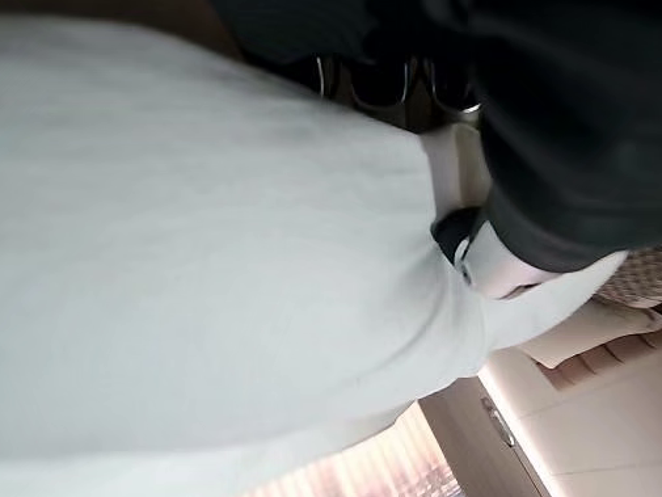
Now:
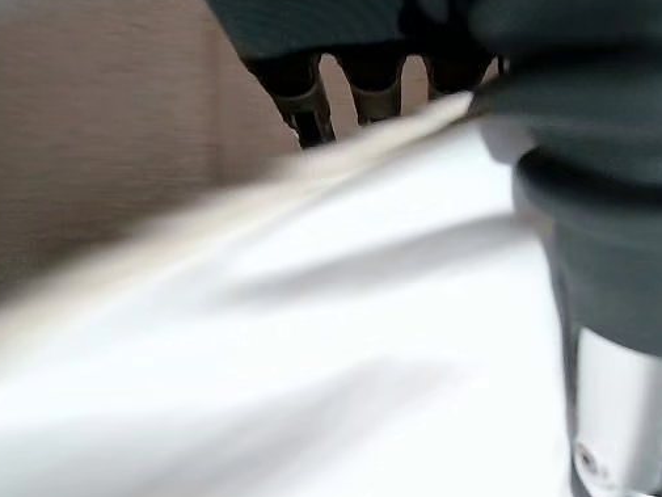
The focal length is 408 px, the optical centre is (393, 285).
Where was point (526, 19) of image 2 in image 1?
on the gripper
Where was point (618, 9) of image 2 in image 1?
on the gripper
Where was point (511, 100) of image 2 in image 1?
on the gripper
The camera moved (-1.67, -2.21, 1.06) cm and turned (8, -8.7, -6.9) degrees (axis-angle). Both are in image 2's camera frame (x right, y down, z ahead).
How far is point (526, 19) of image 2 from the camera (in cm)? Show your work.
Match in image 1: it moves with the camera, so can't triangulate
Depth ≈ 7.3 cm
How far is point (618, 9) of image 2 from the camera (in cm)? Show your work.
Match in image 1: it moves with the camera, so can't triangulate
Depth ≈ 6.2 cm
